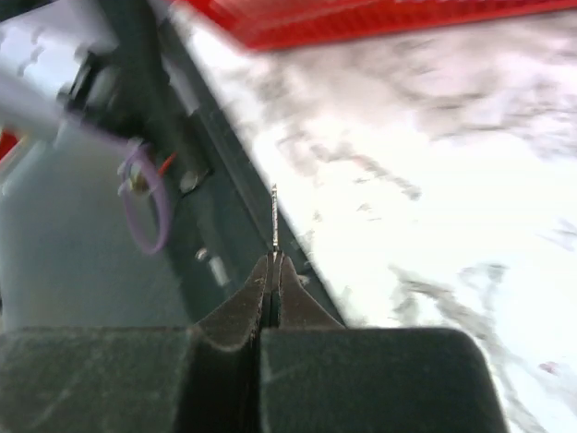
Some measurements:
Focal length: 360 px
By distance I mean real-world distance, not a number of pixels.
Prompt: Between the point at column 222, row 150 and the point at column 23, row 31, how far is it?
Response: around 23 centimeters

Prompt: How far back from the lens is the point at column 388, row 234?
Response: around 32 centimeters

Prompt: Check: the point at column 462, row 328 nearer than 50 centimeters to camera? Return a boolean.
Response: true

